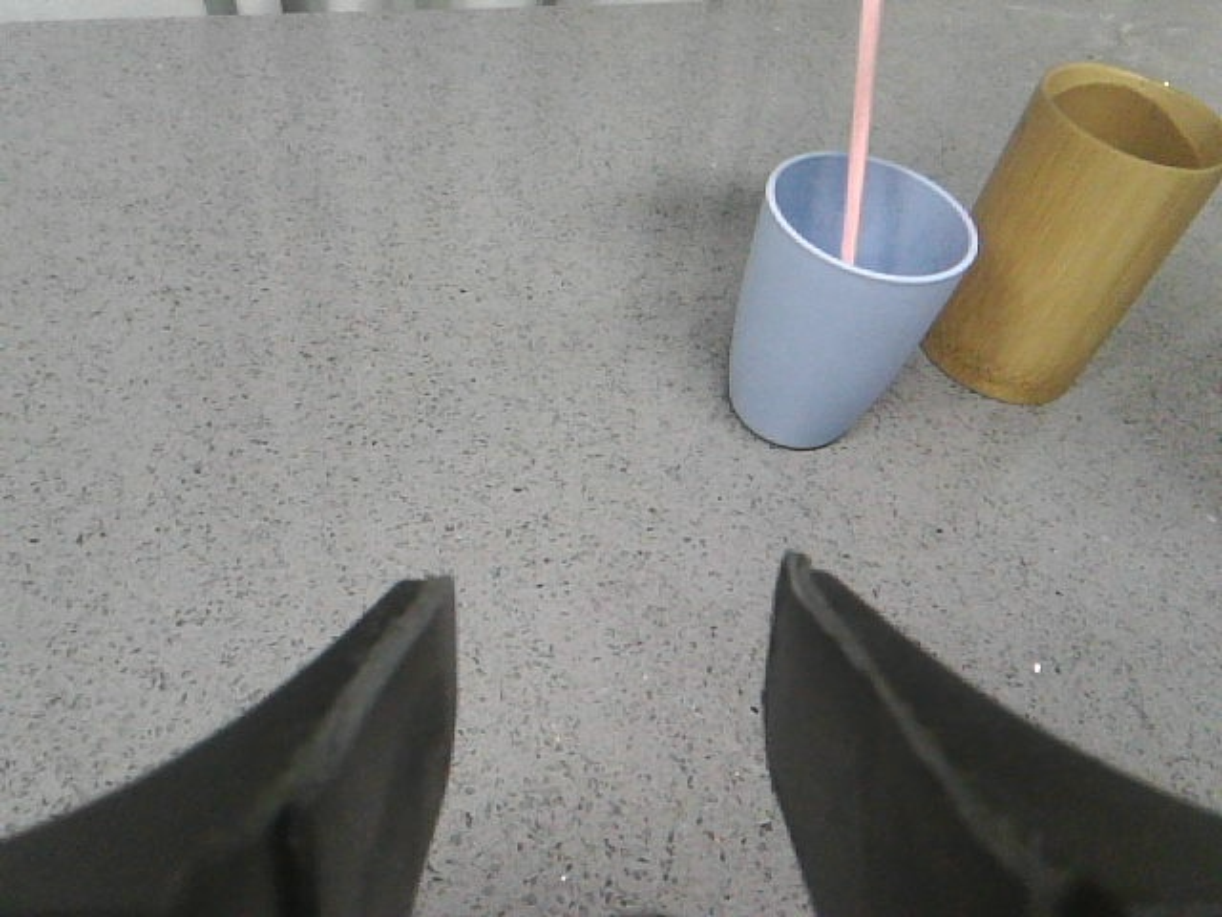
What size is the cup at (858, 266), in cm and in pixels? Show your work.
Actual size ≈ 11.6 cm
Opposite edges: (814, 445), (885, 161)
Size in the image = √((885 − 814)² + (445 − 161)²) = 293 px
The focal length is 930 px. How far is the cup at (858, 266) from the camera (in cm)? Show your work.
Distance from the camera = focal length × actual size / size in the image = 930 × 11.6 / 293 = 36.8 cm
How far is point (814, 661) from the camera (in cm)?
10.3
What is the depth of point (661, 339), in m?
0.44
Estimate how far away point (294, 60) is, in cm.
54.9
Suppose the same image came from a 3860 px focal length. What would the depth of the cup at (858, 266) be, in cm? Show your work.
Distance from the camera = focal length × actual size / size in the image = 3860 × 11.6 / 293 = 152.8 cm
